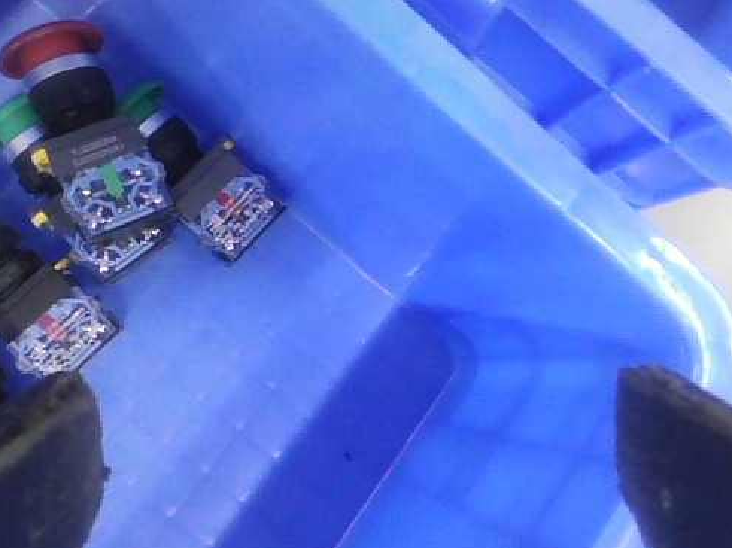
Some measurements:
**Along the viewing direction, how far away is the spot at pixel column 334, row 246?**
33.5 cm

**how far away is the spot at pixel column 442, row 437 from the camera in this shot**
30.8 cm

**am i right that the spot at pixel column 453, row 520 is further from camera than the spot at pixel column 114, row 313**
no

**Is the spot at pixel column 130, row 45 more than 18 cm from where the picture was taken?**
yes

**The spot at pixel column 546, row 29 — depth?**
22.5 cm

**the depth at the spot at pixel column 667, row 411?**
9.3 cm

